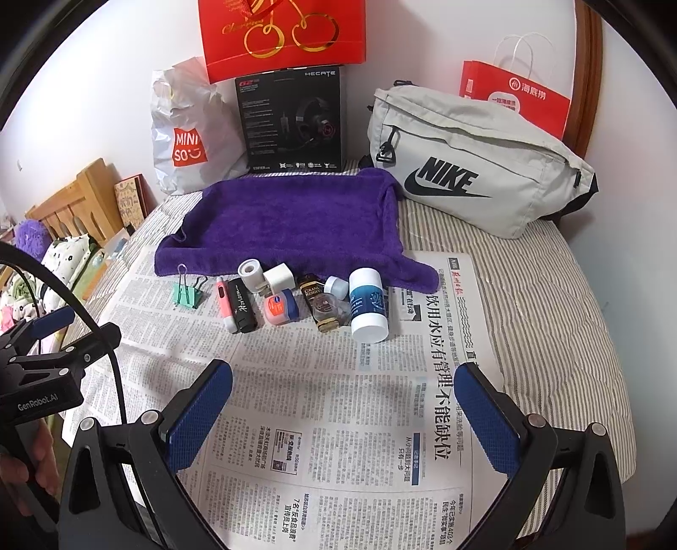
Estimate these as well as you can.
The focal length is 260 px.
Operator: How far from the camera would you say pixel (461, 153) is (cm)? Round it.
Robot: About 33 centimeters.
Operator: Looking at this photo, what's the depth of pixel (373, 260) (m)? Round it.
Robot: 0.29 meters from the camera.
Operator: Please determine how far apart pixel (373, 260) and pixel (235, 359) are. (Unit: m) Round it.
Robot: They're about 0.18 meters apart.
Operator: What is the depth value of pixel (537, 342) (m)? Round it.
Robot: Its depth is about 0.25 meters.
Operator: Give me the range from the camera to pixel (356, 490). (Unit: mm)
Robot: Estimated at 167 millimeters.
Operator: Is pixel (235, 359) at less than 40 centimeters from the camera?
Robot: Yes
